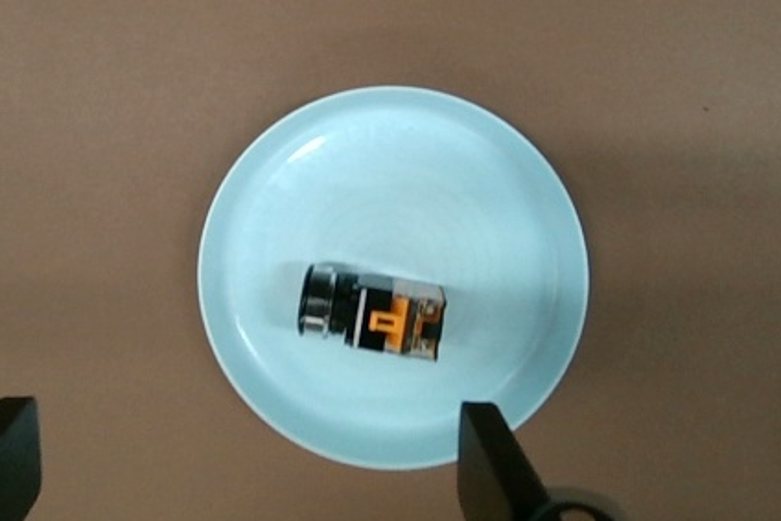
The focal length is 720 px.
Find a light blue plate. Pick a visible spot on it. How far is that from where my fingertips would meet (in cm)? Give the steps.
Where the fingertips would meet: pixel (248, 439), depth ≈ 16.4 cm
Light blue plate: pixel (395, 181), depth ≈ 35.5 cm
Ahead = object depth - fingertip depth = 35.5 - 16.4 = 19.1 cm
Right of the fingertips ≈ 6.1 cm
Down from the fingertips ≈ -5.7 cm
Straight-line distance = sqrt(ahead^2 + right^2 + down^2) = sqrt(19.1^2 + 6.1^2 + (-5.7)^2) = 20.8 cm
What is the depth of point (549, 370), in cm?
34.2
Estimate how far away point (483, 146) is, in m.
0.345
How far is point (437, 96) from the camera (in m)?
0.334
